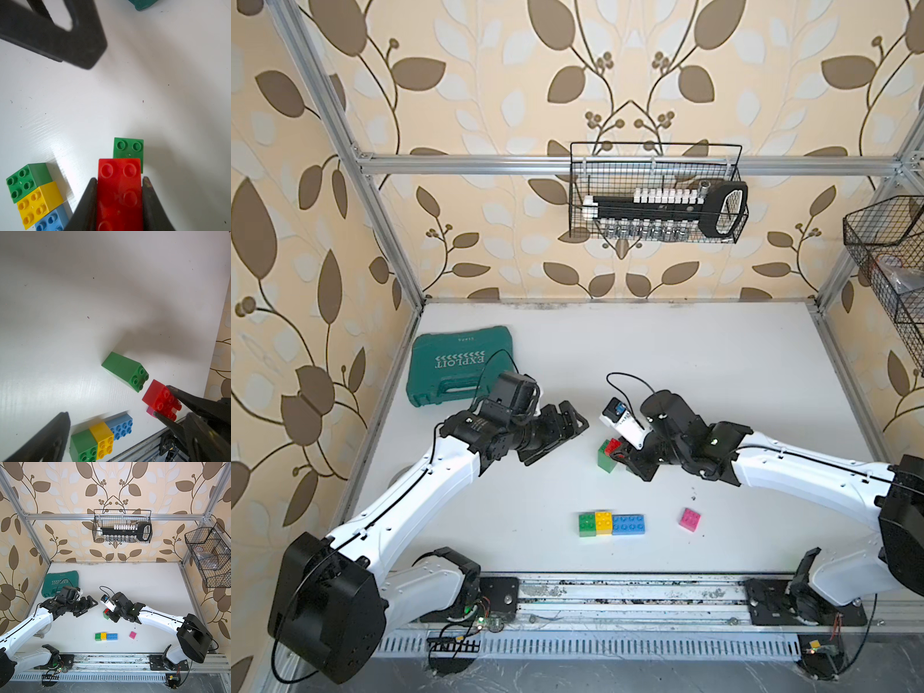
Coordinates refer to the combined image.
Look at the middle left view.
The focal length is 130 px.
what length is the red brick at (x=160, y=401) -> Roughly 2.2 in.
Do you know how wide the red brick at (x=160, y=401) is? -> Roughly 1.2 in.
